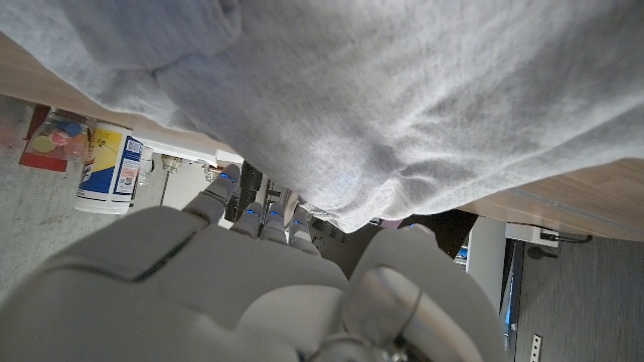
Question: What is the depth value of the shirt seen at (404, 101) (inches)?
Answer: It's roughly 3.8in from the lens.

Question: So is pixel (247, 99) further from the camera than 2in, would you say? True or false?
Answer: true

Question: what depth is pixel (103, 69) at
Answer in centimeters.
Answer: Approximately 13.1cm.

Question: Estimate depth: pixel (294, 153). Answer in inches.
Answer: That's 4.6in.

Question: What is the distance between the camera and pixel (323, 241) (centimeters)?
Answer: Close to 87.6cm.

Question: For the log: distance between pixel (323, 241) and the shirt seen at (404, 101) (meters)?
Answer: They're about 0.814m apart.

